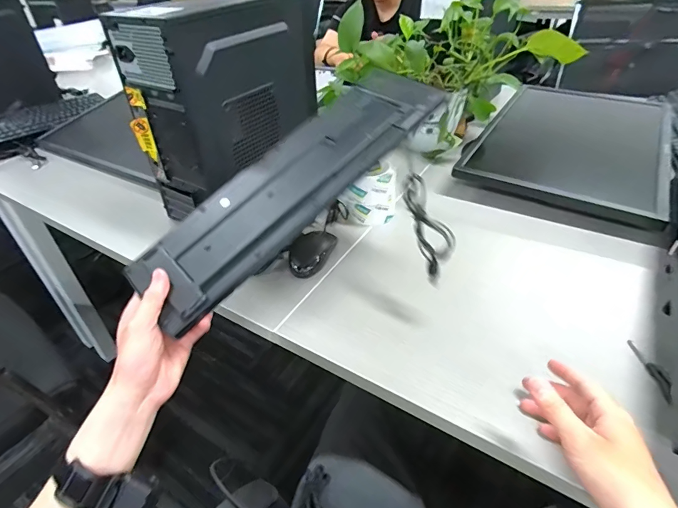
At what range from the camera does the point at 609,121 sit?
41.46 inches

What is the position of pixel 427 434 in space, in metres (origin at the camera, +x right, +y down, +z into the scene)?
(0.239, 0.498, 1.127)

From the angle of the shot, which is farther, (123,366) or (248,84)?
(248,84)

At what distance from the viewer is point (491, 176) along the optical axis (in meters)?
0.77

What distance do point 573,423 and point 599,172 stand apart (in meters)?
0.96

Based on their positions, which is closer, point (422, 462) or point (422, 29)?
point (422, 29)

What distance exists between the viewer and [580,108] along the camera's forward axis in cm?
107.4

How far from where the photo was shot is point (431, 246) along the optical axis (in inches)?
19.82

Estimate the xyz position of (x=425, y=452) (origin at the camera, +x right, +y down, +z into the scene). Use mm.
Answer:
(232, 541, 1116)

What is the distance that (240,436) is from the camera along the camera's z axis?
4.020ft

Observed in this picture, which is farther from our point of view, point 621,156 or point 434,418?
point 621,156

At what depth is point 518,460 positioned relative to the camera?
1.335 feet

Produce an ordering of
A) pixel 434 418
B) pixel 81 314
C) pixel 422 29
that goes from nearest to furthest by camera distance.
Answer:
pixel 434 418, pixel 422 29, pixel 81 314

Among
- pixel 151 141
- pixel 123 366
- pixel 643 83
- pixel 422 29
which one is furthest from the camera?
pixel 643 83

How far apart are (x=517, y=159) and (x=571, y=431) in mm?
995

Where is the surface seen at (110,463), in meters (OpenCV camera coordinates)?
(-0.218, 0.199, 0.368)

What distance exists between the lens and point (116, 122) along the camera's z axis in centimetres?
118.0

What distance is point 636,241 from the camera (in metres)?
0.68

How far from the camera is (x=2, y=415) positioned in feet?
2.32

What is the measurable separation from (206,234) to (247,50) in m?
0.32

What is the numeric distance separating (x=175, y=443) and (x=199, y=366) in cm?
24.6

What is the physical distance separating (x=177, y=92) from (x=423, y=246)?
1.307ft

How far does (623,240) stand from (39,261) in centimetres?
137.2
